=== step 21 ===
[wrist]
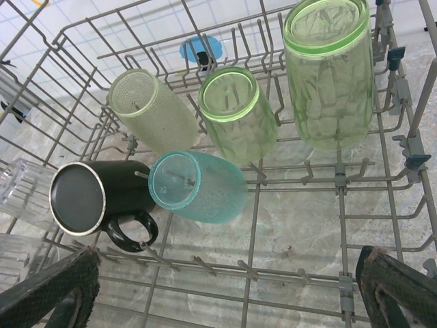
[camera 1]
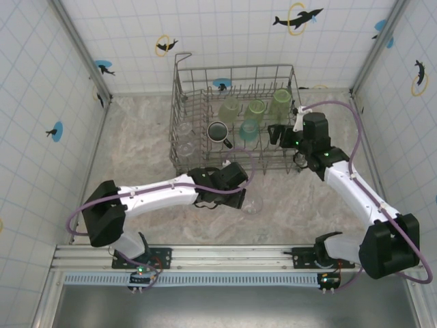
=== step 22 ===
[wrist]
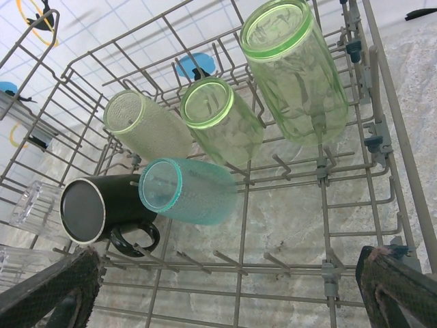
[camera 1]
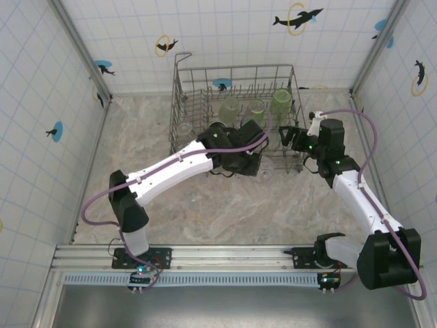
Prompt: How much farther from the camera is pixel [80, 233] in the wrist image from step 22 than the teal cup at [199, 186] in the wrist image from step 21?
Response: 8.9 centimeters.

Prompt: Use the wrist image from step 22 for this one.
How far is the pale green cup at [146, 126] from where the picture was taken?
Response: Roughly 31.9 centimeters.

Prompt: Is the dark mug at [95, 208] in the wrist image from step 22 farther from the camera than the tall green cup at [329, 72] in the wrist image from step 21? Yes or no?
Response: Yes.

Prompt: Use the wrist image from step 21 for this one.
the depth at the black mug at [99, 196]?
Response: Roughly 27.6 centimeters.

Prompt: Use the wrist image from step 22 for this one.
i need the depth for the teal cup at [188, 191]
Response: Roughly 25.6 centimeters.

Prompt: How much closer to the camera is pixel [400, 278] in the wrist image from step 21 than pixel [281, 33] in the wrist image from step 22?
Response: 13.4 centimeters.

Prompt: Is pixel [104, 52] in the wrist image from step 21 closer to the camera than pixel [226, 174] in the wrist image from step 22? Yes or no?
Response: No.

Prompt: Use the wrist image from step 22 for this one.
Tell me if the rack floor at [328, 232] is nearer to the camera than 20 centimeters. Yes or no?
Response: No.

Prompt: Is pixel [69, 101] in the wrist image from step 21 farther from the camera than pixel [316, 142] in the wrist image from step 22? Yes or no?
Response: Yes.

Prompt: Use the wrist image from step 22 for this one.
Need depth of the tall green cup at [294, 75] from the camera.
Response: Roughly 22.0 centimeters.

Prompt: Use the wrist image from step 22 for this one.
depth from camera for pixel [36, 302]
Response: Roughly 6.5 centimeters.

